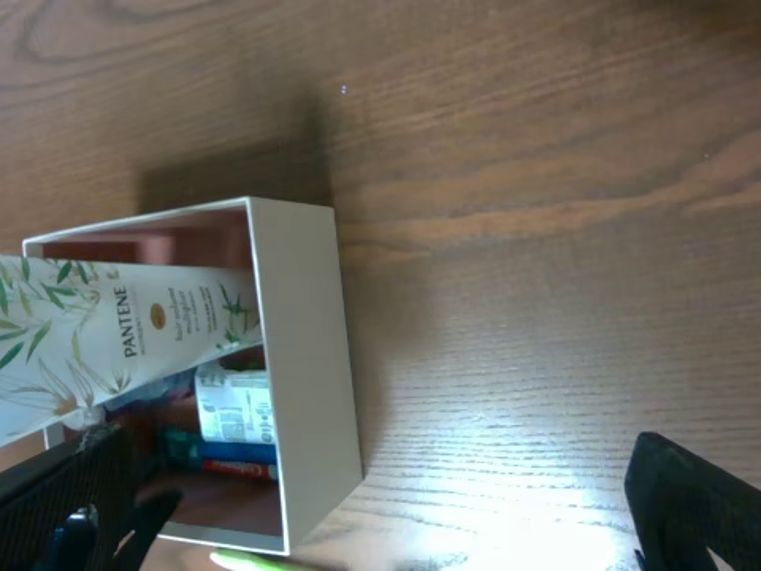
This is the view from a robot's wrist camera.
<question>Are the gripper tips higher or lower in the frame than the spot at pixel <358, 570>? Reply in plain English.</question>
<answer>The gripper tips are higher in the frame.</answer>
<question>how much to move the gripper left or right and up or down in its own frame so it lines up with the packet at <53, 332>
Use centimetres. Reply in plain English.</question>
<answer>The sideways and vertical offset from the gripper's axis to the packet at <53, 332> is 13.2 centimetres to the left and 3.4 centimetres down.</answer>
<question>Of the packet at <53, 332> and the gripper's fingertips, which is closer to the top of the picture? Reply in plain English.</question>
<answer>The packet at <53, 332> is nearer the top of the picture than the gripper's fingertips.</answer>
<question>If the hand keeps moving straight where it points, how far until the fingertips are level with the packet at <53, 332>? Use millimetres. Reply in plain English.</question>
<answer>Along the gripper's pointing direction, the packet at <53, 332> lies ahead of the fingertips by 109 millimetres.</answer>
